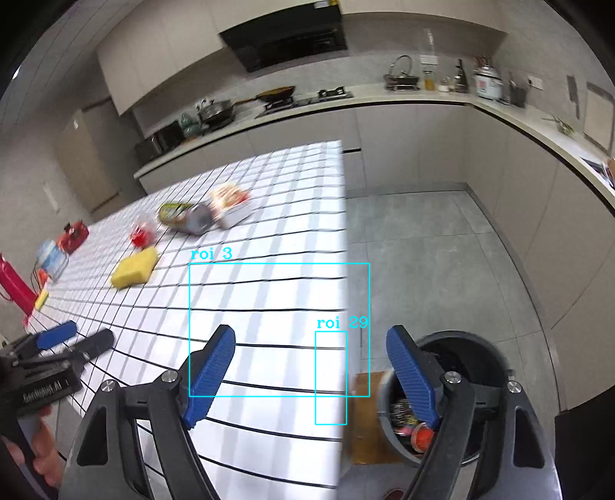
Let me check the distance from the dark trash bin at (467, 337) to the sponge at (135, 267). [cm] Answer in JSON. {"answer_cm": 57.5}
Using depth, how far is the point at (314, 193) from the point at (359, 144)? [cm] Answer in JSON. {"answer_cm": 140.2}
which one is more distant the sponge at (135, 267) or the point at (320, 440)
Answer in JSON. {"answer": "sponge at (135, 267)"}
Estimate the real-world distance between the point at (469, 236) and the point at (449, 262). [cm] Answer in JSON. {"answer_cm": 29.6}
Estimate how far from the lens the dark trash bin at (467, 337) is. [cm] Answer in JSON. {"answer_cm": 32.9}
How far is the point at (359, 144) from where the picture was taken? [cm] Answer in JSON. {"answer_cm": 150.4}
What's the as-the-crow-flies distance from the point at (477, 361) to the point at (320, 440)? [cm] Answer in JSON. {"answer_cm": 36.5}
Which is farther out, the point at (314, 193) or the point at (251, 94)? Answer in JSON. {"answer": "point at (251, 94)"}
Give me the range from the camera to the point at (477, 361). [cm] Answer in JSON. {"answer_cm": 33.1}
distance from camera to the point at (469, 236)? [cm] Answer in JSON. {"answer_cm": 130.4}
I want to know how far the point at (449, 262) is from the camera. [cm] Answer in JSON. {"answer_cm": 122.8}
